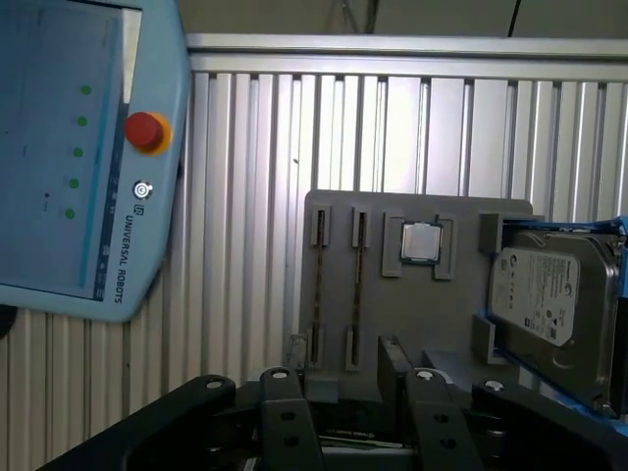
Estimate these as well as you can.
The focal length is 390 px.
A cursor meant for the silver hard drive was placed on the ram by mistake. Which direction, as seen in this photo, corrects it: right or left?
right
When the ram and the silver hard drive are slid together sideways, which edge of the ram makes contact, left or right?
right
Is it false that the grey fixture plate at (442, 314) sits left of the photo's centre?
yes
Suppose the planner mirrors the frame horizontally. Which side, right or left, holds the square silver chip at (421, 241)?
left
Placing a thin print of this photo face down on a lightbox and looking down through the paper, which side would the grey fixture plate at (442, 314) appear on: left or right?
left
